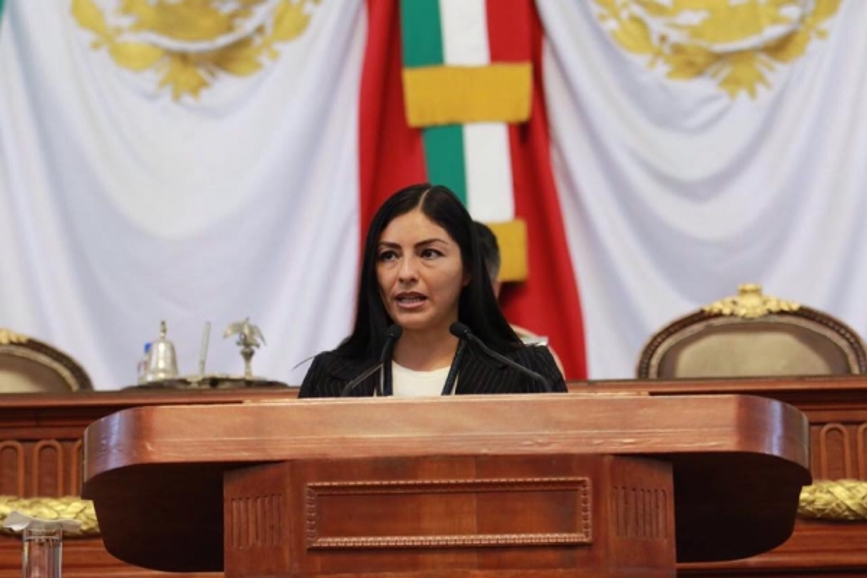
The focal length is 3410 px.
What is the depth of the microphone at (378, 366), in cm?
570.0
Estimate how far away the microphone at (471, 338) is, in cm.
566.9
